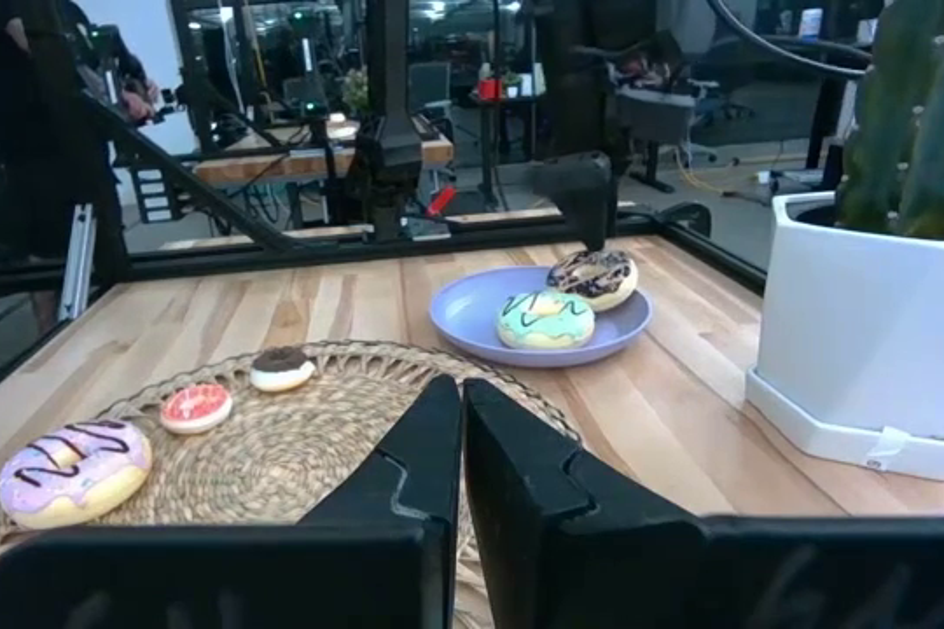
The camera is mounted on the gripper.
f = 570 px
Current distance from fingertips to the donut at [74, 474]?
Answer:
30.7 cm.
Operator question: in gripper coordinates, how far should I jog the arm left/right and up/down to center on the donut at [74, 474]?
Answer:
Left 20.8 cm, then down 14.3 cm.
